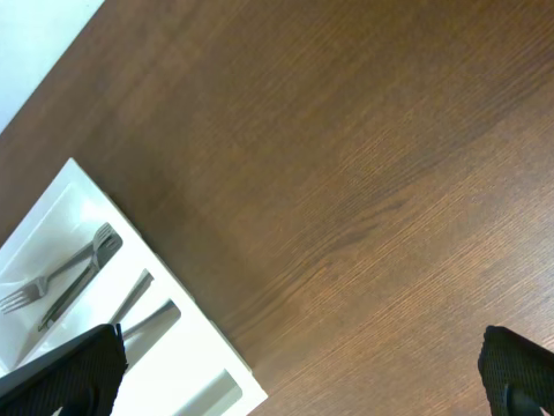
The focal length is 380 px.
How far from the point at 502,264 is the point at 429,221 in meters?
0.077

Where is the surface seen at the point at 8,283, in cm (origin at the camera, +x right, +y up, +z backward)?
(-33.8, -9.6, -48.9)

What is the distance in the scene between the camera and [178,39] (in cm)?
43.9

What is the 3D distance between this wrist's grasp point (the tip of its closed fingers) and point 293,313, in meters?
0.323

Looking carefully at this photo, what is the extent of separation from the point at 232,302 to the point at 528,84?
0.370 m

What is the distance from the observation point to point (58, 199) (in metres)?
0.435

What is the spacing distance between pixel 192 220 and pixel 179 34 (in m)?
0.216

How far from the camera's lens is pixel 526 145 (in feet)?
1.084

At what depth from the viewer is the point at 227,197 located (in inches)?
16.78

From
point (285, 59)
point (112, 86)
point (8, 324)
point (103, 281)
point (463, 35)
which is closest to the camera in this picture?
point (463, 35)

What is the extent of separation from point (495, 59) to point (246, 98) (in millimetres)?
251

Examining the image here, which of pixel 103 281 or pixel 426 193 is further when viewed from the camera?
pixel 103 281

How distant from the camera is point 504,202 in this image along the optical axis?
33.8 centimetres

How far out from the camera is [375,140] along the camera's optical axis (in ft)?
1.225

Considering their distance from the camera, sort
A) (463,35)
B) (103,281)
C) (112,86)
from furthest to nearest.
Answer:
(112,86), (103,281), (463,35)

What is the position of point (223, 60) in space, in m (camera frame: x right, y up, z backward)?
(-0.059, 0.165, -0.422)

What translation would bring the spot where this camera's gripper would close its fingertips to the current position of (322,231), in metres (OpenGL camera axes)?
(0.043, 0.010, -0.299)

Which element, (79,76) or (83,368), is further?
(79,76)

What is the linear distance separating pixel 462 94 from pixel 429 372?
0.275 meters

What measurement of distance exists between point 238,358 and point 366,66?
1.041 ft

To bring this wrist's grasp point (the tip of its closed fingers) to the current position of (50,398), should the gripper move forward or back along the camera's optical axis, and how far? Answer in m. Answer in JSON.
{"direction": "back", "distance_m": 0.023}

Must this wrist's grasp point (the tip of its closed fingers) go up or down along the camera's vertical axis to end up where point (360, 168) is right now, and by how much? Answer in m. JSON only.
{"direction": "up", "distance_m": 0.075}

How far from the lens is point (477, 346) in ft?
1.149

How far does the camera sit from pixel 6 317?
1.653 feet

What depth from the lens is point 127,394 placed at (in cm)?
47.5

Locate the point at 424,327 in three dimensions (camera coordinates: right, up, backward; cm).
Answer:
(14.7, -11.9, -36.5)

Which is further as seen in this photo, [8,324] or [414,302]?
[8,324]
